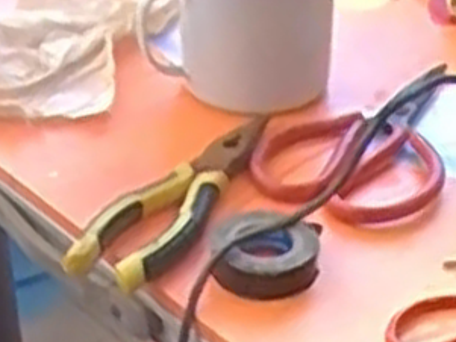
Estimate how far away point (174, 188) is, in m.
0.610
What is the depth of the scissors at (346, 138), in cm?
66.3
